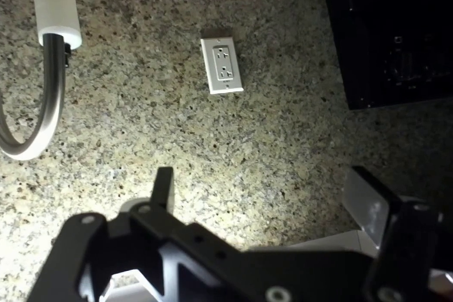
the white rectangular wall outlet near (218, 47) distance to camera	642mm
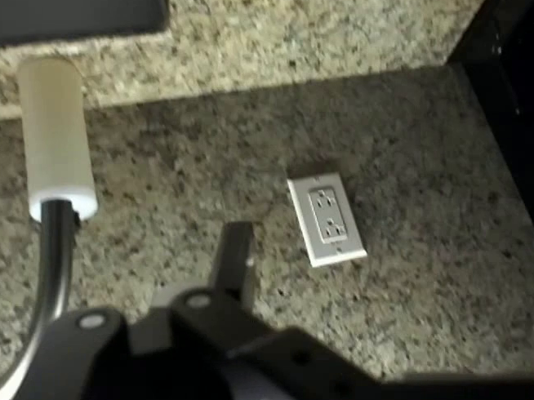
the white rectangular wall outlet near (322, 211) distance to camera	734mm
